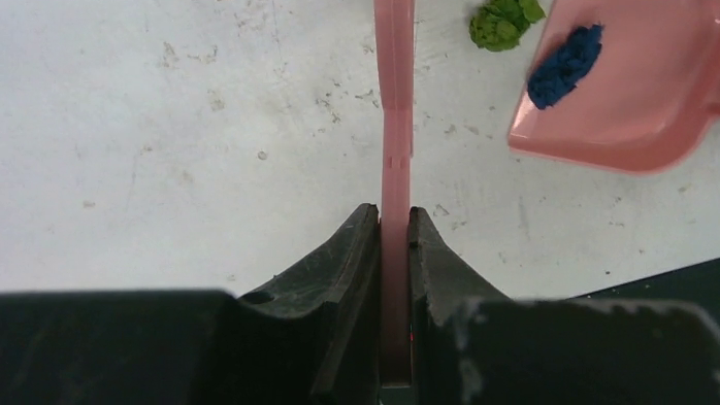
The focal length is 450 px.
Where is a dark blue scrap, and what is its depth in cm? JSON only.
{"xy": [565, 67], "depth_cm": 29.0}
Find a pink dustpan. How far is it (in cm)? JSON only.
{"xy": [678, 10], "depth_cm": 28.9}
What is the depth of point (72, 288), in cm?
36.8
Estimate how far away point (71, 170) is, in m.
0.311
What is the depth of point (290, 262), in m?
0.374
